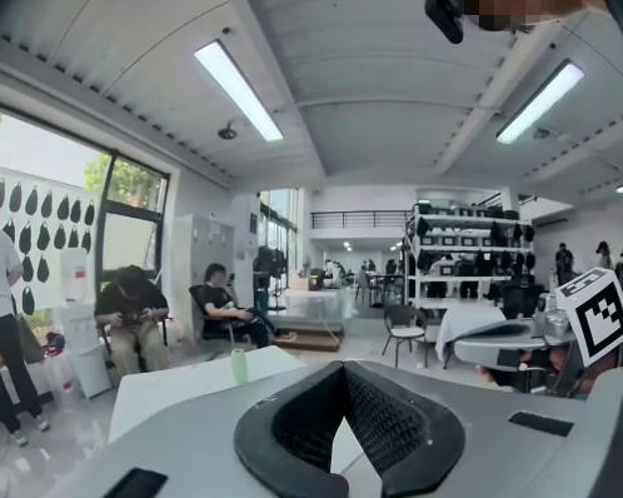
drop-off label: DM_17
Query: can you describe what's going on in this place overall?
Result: it's a bright, open indoor workspace with big windows on the left and a tall shelf full of dark items further back. a couple of people are sitting on chairs on the left, and others are around the edges and in the background. a gripper with dark jaws takes up the front of the view.
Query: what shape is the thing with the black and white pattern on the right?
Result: it's shaped like a cube.
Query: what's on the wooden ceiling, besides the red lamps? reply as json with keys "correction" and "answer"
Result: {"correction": "the ceiling lights are white, not red, and the ceiling is pale panels rather than wood", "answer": "long white light fixtures"}
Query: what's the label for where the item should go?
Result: the drop-off label is DM_17.
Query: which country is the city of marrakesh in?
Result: morocco
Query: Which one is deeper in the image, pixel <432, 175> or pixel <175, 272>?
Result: pixel <432, 175>
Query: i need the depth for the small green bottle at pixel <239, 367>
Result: 1.8 feet
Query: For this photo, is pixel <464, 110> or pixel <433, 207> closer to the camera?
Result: pixel <464, 110>
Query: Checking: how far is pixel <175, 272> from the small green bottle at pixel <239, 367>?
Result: 7.8 feet
